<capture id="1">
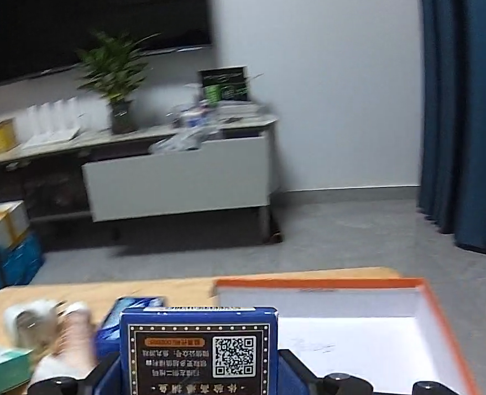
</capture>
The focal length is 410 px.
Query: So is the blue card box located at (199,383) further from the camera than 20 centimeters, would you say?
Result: nope
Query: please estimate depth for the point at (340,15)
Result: about 152.2 centimeters
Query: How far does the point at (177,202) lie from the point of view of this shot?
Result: about 130.0 centimeters
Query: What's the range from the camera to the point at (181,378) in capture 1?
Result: about 10.8 centimeters
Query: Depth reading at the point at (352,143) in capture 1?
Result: about 170.9 centimeters
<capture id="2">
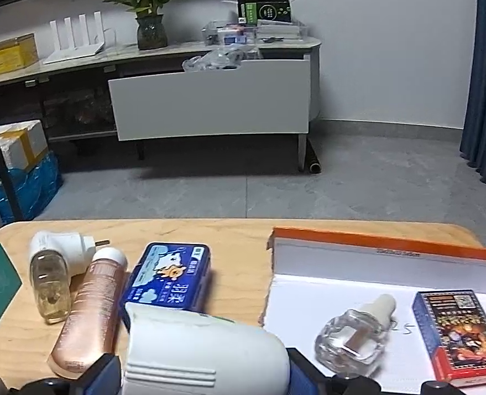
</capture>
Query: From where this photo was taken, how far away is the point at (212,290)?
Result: about 33.6 centimeters
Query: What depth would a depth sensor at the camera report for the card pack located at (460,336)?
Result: about 25.1 centimeters
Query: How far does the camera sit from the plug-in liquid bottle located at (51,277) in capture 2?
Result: about 29.8 centimeters
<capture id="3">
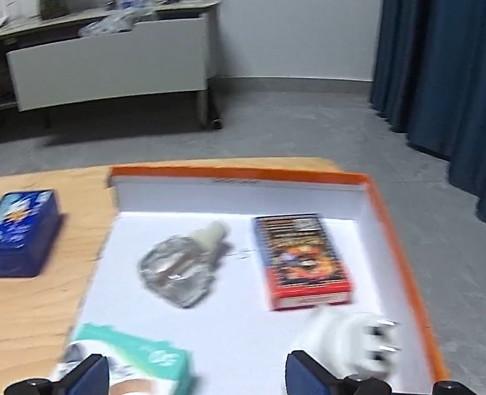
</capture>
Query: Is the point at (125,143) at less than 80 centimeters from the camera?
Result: nope
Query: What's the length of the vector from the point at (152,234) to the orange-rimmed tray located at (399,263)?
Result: about 19.3 centimeters
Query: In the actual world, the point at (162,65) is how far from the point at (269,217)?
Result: about 95.1 centimeters
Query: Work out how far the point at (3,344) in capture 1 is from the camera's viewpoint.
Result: about 38.3 centimeters
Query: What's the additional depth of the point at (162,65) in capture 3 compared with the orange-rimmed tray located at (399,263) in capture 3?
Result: about 89.0 centimeters
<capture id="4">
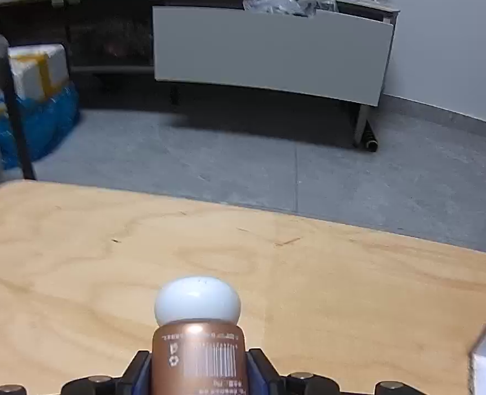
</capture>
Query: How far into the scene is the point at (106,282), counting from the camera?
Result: about 20.6 centimeters
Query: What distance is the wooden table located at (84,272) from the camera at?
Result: about 21.1 centimeters
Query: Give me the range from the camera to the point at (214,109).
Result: about 129.4 centimeters
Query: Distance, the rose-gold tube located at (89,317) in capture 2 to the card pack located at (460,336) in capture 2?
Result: about 27.5 centimeters
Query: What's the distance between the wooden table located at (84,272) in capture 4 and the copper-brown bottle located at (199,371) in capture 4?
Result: about 12.8 centimeters
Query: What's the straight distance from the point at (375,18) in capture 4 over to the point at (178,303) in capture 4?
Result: about 104.7 centimeters
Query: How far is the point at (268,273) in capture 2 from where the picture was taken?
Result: about 35.3 centimeters
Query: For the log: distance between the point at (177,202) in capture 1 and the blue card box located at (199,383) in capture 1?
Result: about 120.8 centimeters
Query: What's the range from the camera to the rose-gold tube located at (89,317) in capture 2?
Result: about 28.5 centimeters
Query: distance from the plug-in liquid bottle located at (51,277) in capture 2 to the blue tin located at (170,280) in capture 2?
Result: about 9.8 centimeters
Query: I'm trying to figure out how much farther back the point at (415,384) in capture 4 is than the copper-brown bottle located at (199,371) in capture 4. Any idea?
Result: about 6.2 centimeters
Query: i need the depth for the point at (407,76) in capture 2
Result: about 151.7 centimeters
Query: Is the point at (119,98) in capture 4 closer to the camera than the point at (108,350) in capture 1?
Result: nope
